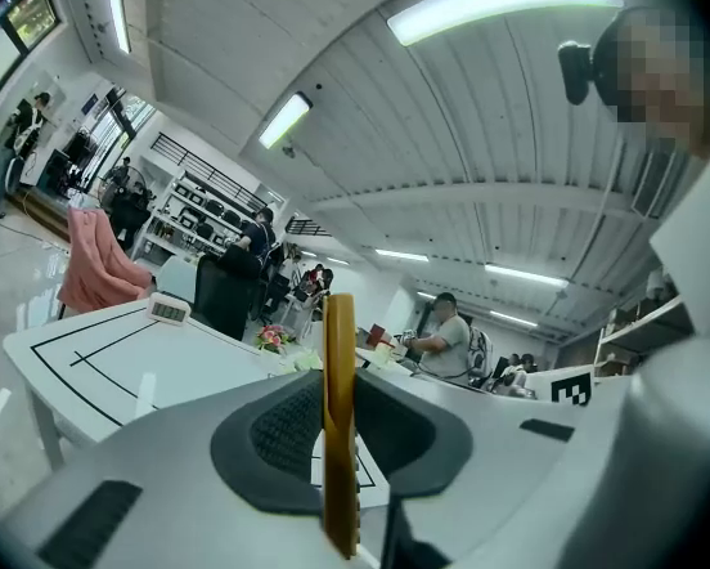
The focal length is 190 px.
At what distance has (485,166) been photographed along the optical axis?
65.24 inches

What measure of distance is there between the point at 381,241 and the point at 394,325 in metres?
2.284

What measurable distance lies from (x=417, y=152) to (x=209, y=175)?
13.827 feet

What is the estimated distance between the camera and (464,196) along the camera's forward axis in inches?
80.79

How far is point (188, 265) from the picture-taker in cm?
195.7

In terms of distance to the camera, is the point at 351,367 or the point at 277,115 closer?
the point at 351,367

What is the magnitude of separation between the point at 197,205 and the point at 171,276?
1362 millimetres

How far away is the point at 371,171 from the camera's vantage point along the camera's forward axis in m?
2.540

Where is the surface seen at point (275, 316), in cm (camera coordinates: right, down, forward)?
(-163.4, 66.5, 380.0)

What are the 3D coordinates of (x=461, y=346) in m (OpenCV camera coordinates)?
(0.862, 0.504, 1.455)

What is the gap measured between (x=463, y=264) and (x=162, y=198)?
18.050ft

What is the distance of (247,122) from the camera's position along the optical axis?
2068mm

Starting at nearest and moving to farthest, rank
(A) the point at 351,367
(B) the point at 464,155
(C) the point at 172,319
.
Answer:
(A) the point at 351,367 < (C) the point at 172,319 < (B) the point at 464,155

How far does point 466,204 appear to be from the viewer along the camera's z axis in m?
2.303

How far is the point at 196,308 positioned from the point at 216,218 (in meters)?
2.535

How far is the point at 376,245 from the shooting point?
16.086ft

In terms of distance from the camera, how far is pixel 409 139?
1770mm

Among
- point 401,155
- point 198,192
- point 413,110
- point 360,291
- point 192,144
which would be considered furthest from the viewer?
point 360,291

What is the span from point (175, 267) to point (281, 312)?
2.243 meters

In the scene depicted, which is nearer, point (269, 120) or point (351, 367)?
point (351, 367)

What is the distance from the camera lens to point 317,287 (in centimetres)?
386.9

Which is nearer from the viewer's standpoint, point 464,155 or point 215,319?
point 215,319

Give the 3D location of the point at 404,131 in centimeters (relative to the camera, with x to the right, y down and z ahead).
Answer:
(54.8, -158.3, 169.5)
